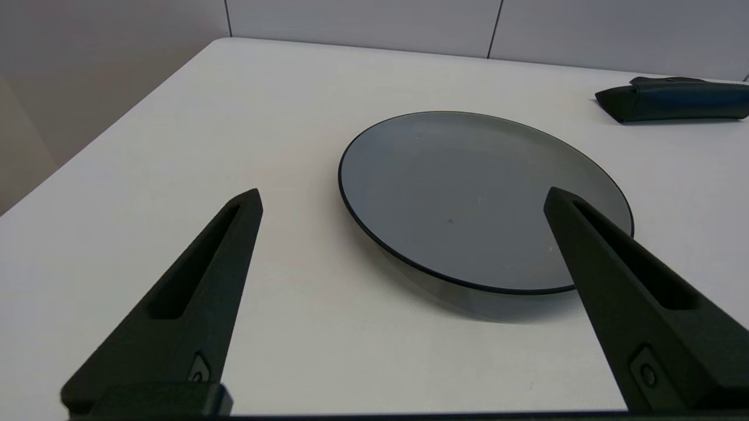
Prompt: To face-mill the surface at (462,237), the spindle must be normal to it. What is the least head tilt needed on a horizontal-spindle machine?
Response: 90°.

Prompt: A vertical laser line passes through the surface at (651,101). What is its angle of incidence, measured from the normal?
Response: 71°.

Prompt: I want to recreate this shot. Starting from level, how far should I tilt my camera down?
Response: 41°.

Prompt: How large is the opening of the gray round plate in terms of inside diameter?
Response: 21 centimeters.

